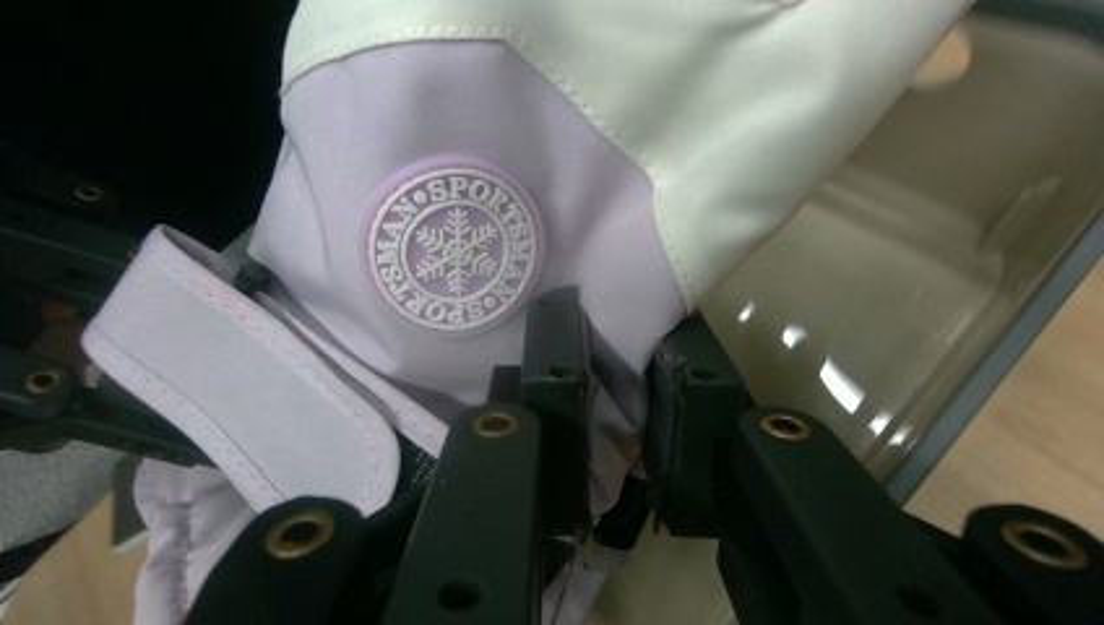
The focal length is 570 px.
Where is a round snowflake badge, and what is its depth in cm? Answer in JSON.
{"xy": [449, 248], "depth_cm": 8.9}
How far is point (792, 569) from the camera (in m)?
0.059
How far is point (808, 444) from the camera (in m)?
0.070
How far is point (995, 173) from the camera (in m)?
0.192
